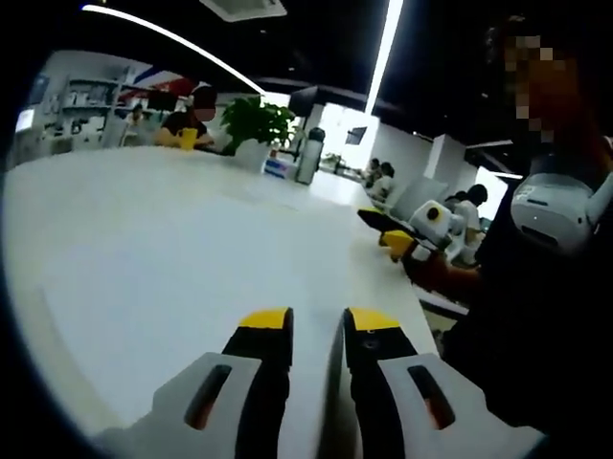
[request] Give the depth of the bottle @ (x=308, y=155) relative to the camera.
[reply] ~760 millimetres
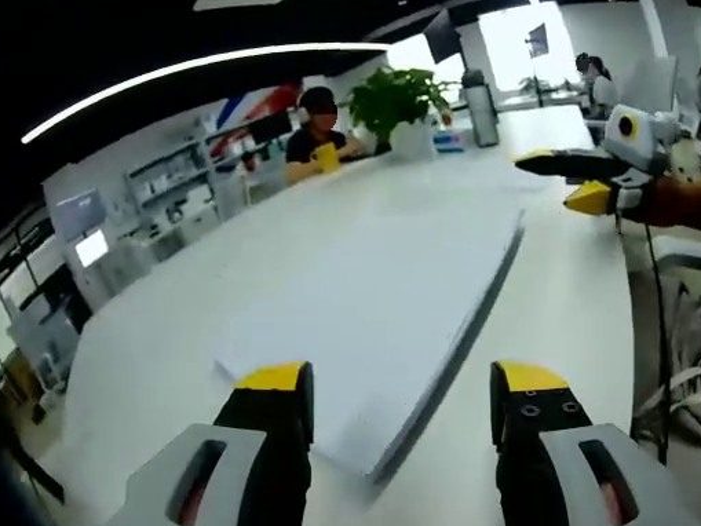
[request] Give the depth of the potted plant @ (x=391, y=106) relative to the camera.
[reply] ~759 millimetres
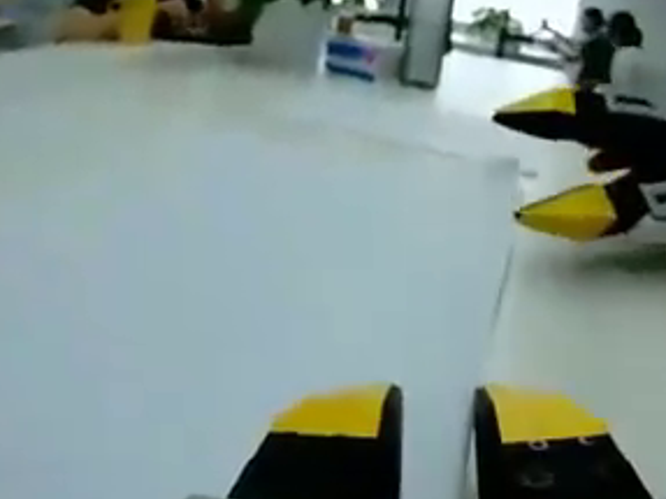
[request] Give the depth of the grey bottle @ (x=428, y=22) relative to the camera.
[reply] ~725 millimetres
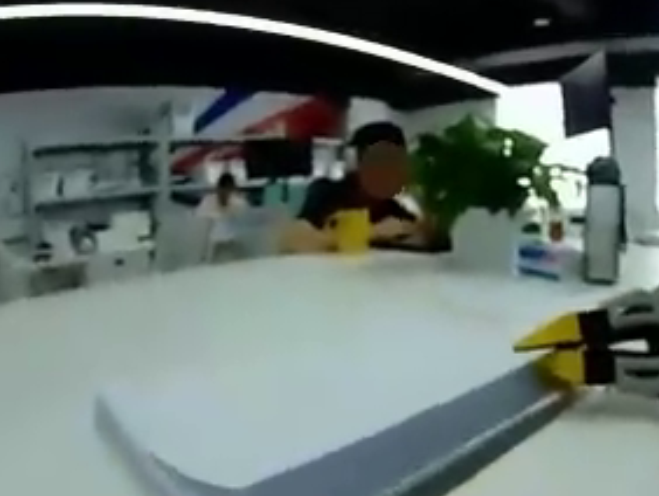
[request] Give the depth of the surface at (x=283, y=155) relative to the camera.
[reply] ~4273 millimetres
